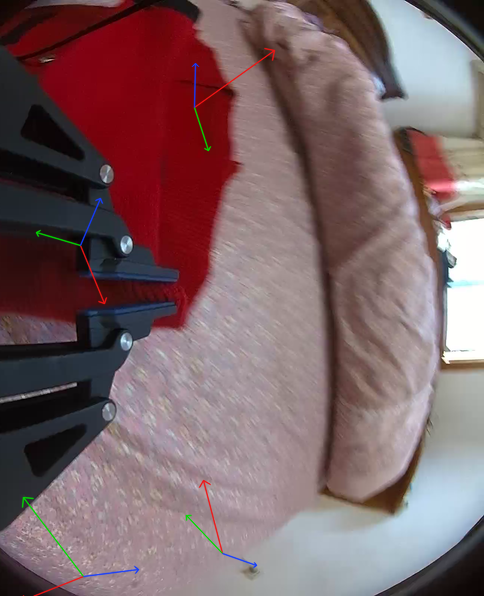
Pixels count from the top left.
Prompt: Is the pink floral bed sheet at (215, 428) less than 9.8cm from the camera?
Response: No

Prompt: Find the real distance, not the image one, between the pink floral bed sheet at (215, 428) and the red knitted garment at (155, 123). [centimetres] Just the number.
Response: 28.4

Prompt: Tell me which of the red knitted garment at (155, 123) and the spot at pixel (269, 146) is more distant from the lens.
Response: spot at pixel (269, 146)

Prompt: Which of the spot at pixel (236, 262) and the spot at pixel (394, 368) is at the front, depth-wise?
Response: spot at pixel (236, 262)

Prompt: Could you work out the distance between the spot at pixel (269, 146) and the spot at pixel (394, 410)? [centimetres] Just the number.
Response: 47.4

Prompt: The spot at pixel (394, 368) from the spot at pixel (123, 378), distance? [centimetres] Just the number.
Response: 36.1

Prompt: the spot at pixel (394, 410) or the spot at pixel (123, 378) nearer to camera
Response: spot at pixel (123, 378)

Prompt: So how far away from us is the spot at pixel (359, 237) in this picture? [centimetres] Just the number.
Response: 27.5

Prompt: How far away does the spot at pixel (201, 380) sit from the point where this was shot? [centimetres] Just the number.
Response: 18.4

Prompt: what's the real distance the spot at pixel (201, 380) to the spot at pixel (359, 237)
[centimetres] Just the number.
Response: 27.0

